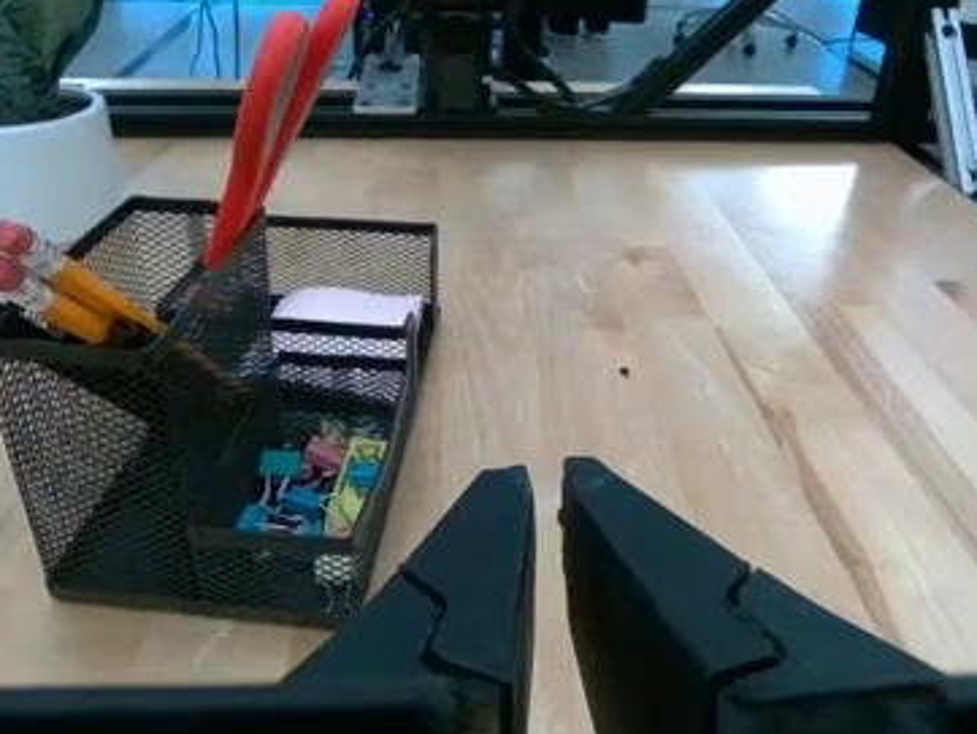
The scissors at (296, 52) is on the left or the right of the end effector?
Left
Is the gripper going to be short of the scissors at (296, 52) even after moving 80 mm in the direction it points?
Yep
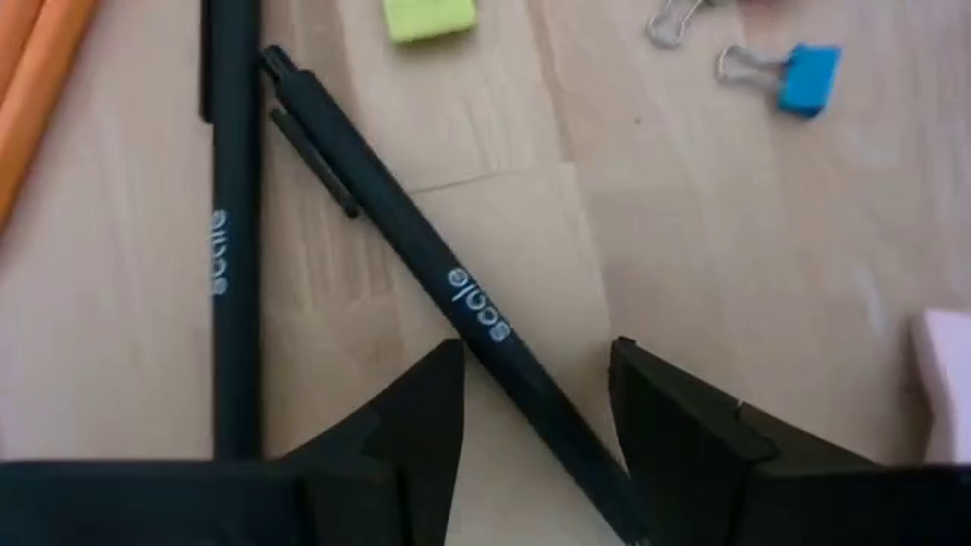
The orange pencil at (41, 70) is on the left or the right of the end effector?
Left
Is the gripper going to be short of the orange pencil at (41, 70) even after moving 40 mm in the direction it points?
Nope
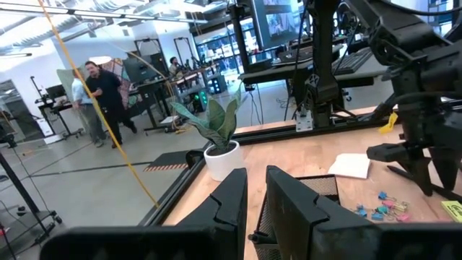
The yellow eraser at (451, 206) is on the left or the right of the end effector?
Right
Is the gripper going to be short of the yellow eraser at (451, 206) even after moving 100 mm in the direction it points?
Yep
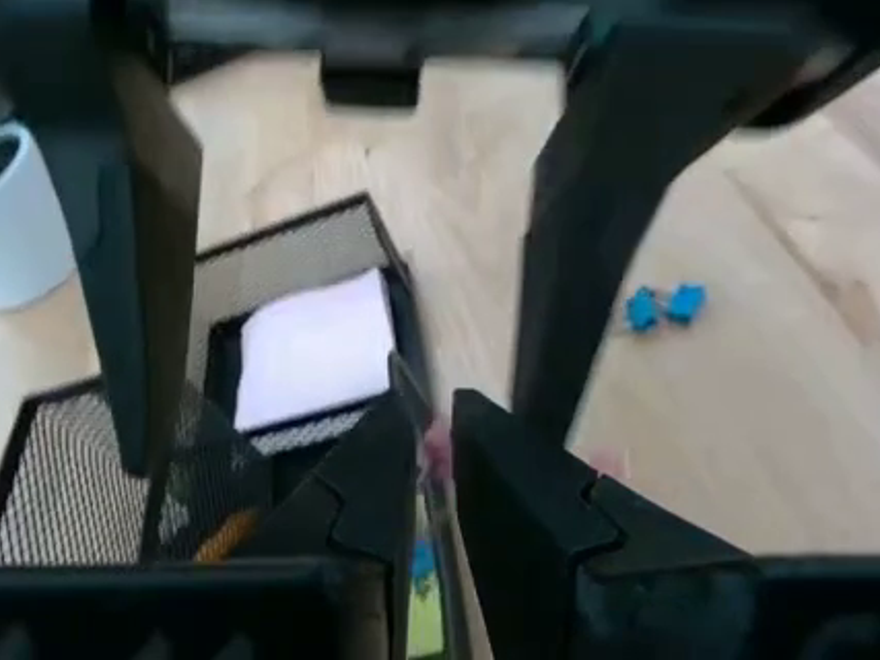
The blue clip at (691, 295) is on the left or the right of the end effector?
Right
Is the gripper going to be short of the blue clip at (691, 295) even after moving 81 mm in the direction it points?
Yep
